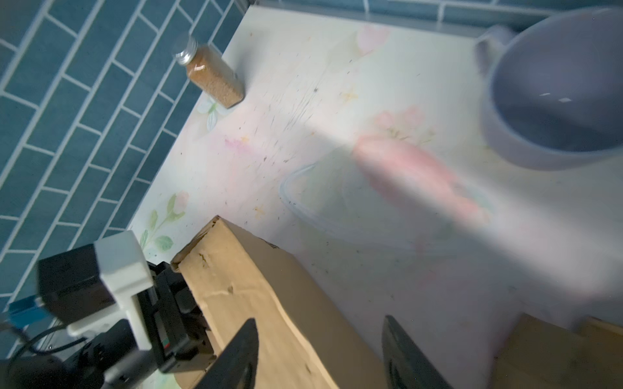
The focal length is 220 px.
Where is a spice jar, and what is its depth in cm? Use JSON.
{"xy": [213, 76], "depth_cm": 36.8}
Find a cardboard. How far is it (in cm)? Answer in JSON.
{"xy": [245, 278], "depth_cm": 15.0}
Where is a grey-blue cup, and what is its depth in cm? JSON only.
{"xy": [552, 99], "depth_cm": 22.8}
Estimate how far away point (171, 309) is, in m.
0.185
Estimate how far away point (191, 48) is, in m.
0.334
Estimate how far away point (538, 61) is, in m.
0.209
